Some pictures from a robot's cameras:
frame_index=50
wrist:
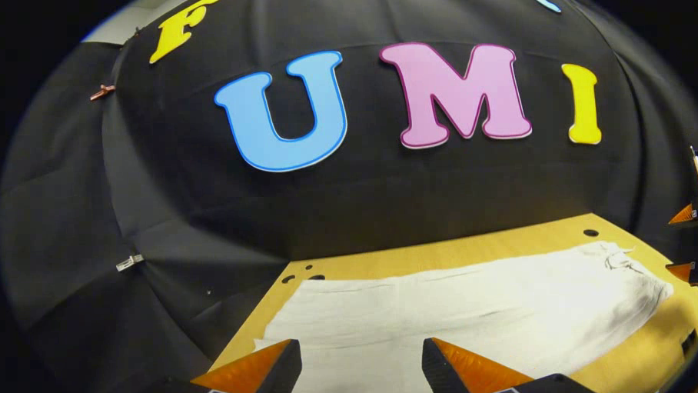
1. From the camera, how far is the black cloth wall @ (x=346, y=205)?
25 in
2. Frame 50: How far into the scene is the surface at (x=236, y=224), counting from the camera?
28 in
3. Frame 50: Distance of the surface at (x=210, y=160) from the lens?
24 in
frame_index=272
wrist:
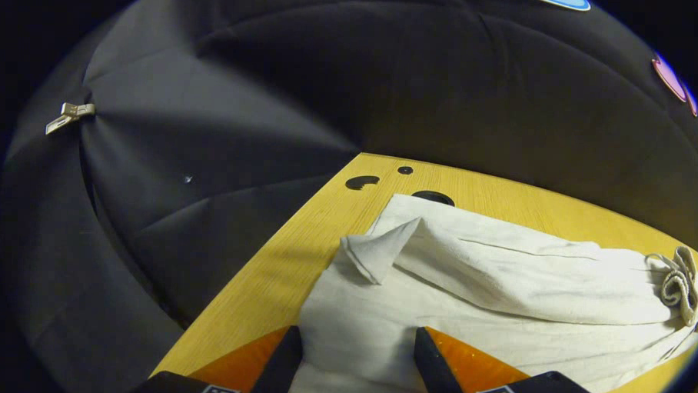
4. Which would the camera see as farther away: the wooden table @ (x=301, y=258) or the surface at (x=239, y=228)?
the surface at (x=239, y=228)
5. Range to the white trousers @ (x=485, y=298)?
6 in
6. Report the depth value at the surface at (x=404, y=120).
14 in
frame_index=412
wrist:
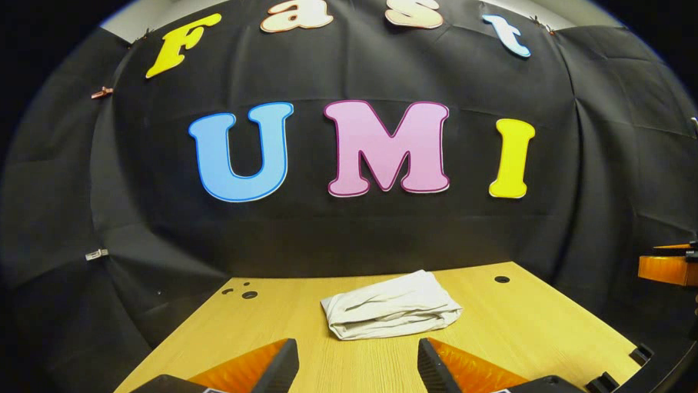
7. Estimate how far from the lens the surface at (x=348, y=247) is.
30 in
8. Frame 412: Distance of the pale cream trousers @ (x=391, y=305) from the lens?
21 in
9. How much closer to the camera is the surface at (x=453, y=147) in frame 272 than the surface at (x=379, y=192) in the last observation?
14 in
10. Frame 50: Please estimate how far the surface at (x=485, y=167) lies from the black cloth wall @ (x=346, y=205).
15 in
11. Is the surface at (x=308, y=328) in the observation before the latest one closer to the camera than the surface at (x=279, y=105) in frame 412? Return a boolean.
true
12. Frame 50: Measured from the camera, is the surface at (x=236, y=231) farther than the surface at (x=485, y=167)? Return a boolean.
true
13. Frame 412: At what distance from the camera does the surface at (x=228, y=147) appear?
26 in
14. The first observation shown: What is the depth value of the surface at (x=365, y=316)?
18 in
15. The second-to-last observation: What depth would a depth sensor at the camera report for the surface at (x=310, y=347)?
5 in
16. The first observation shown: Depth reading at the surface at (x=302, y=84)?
20 in
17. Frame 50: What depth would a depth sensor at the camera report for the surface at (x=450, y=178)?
22 in
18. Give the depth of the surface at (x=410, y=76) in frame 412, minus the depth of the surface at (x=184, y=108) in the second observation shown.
13 in
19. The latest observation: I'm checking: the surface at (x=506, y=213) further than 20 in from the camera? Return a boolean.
true
